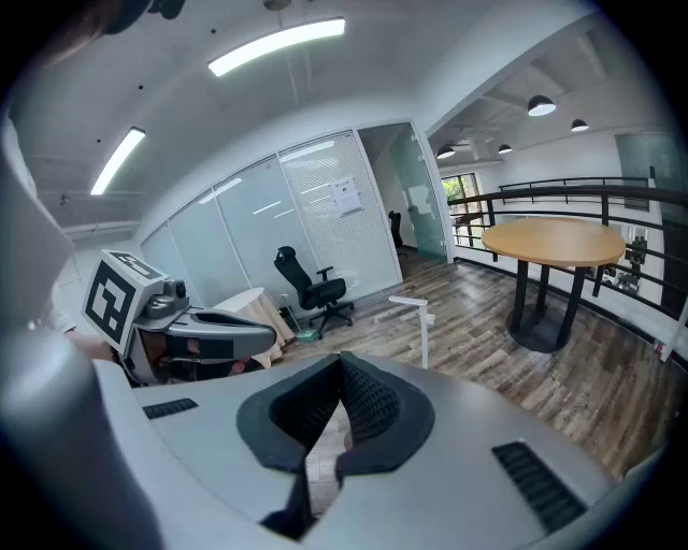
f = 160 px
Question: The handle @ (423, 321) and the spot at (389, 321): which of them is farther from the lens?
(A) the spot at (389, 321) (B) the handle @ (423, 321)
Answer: A

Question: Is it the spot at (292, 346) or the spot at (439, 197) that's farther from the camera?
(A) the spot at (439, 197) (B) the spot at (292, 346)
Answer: A

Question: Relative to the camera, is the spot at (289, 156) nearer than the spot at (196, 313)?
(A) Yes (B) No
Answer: B

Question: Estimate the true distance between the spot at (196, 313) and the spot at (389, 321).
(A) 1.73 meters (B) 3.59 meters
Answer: A

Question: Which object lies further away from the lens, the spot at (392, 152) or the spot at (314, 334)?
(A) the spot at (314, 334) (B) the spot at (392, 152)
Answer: B

